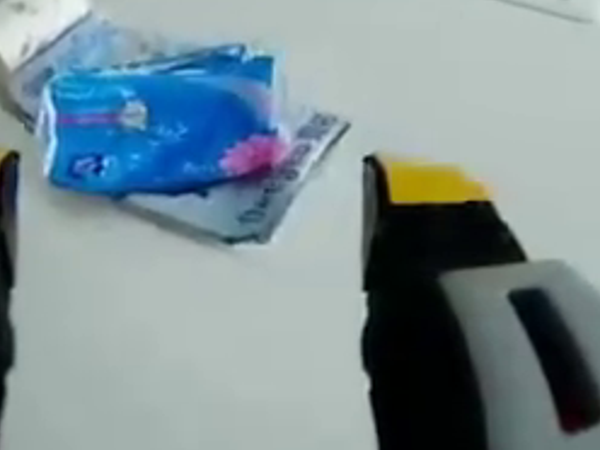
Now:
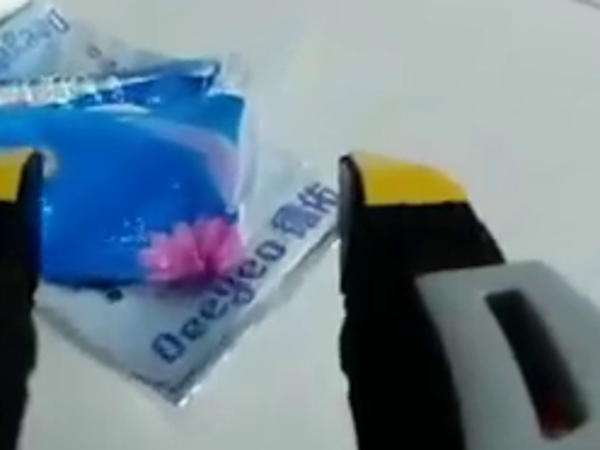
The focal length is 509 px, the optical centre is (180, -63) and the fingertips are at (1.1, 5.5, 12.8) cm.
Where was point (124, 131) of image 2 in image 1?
[192, 86]
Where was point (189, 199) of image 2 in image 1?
[243, 125]
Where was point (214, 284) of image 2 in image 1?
[270, 173]
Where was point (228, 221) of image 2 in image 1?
[272, 135]
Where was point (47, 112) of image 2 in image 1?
[135, 78]
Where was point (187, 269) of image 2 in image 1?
[251, 167]
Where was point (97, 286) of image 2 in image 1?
[191, 190]
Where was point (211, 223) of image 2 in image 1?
[262, 138]
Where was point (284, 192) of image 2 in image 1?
[302, 117]
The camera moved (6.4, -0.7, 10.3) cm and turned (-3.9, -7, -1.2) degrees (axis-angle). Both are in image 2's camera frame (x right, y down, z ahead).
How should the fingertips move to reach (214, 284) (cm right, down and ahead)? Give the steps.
Match in image 1: (270, 173)
Lens distortion: too large to triangulate
Estimated depth: about 14.3 cm
Right of the camera: about 1.2 cm
Down from the camera: about 11.8 cm
Offset = (right, down, depth) - fingertips = (1.2, 11.8, 14.3) - (1.1, 5.5, 12.8) = (0.1, 6.3, 1.5) cm
Would the fingertips close on that exact spot? no
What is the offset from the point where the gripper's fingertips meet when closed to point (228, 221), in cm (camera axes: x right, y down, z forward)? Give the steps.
Match in image 1: (272, 135)
Lens distortion: too large to triangulate
Estimated depth: about 15.7 cm
Right of the camera: about 1.7 cm
Down from the camera: about 9.9 cm
Offset = (right, down, depth) - fingertips = (1.7, 9.9, 15.7) - (1.1, 5.5, 12.8) = (0.6, 4.4, 2.9) cm
Would the fingertips close on that exact spot? no
